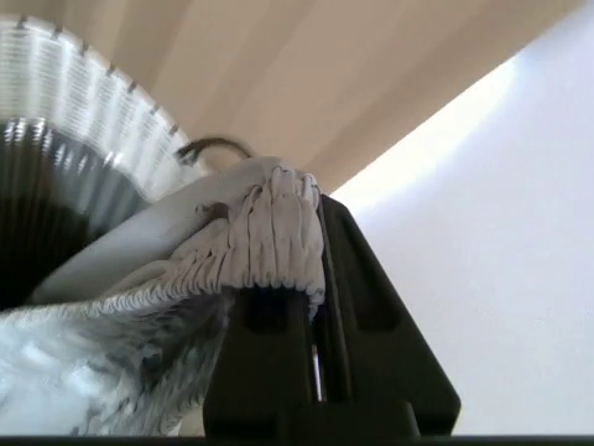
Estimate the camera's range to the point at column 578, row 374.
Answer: 22.8 inches
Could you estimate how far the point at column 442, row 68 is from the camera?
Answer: 29.0 inches
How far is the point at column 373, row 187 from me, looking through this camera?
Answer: 33.5 inches
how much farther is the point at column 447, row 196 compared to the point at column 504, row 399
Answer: 4.1 inches
